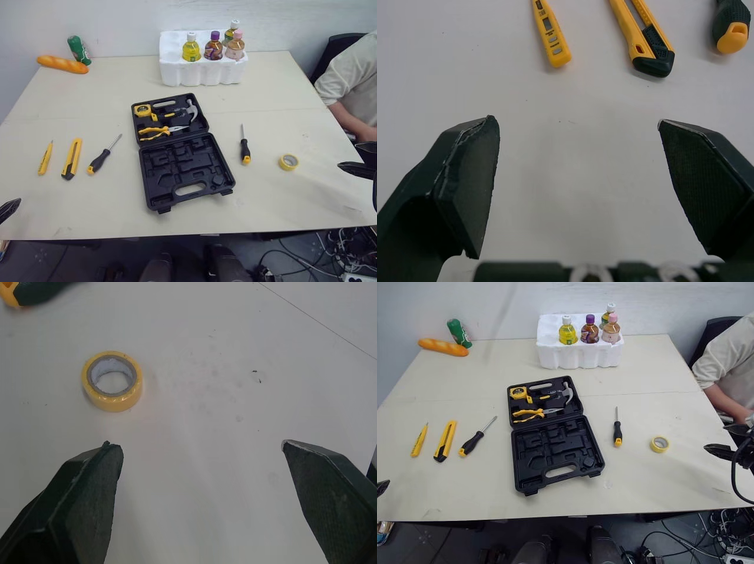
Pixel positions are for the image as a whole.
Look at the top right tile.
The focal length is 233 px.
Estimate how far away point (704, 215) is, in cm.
6.9
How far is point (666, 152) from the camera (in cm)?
9.4
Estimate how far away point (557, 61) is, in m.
0.184
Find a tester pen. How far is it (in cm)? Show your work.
Position in the image: (549, 32)
Edges: (540, 35), (560, 29)
Apparent size = √((560 - 540)² + (35 - 29)²) = 21 px
Actual size ≈ 1.8 cm
Depth = focal length · actual size / apparent size = 233 · 1.8 / 21 = 20.0 cm
